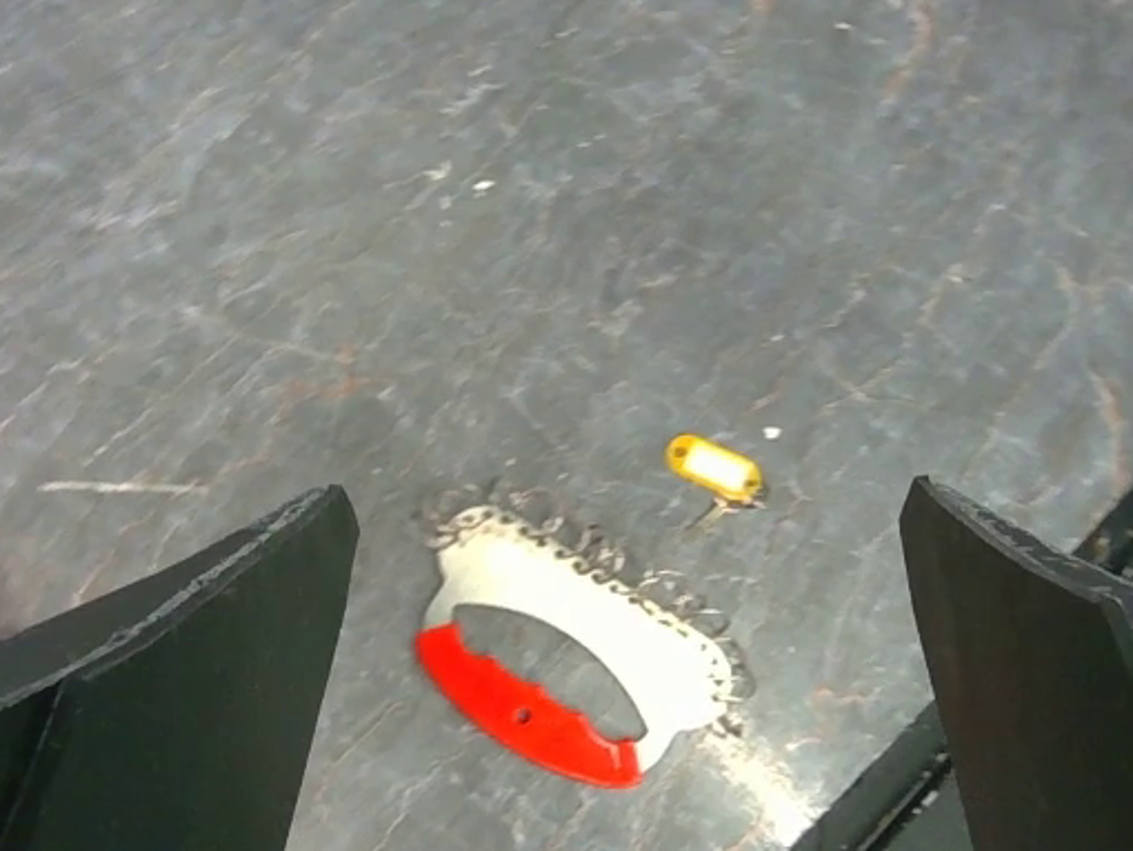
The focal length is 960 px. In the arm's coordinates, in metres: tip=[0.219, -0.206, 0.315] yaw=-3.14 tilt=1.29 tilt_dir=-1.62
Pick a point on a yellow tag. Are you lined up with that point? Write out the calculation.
Yellow tag: at (705, 463)
Where the gripper would land if lowered straight down: (504, 688)
Offset right in the picture ≈ 0.094 m
Offset up in the picture ≈ 0.111 m
Picture right, in the arm's axes = (cos(yaw), sin(yaw)) = (cos(-3.14), sin(-3.14)) = (-1.000, -0.002)
Picture up, in the arm's axes = (-sin(yaw), cos(yaw)) = (0.002, -1.000)
Move = offset right · picture right + offset up · picture up = 0.094 · (-1.000, -0.002) + 0.111 · (0.002, -1.000) = (-0.094, -0.111) m
Goal = tip + move = (0.219, -0.206) + (-0.094, -0.111) = (0.125, -0.317) m
Distance to move = √((-0.094)² + (-0.111)²) = 0.145 m
Lined up (within 0.02 m)? 0.145 ≥ 0.02, so no
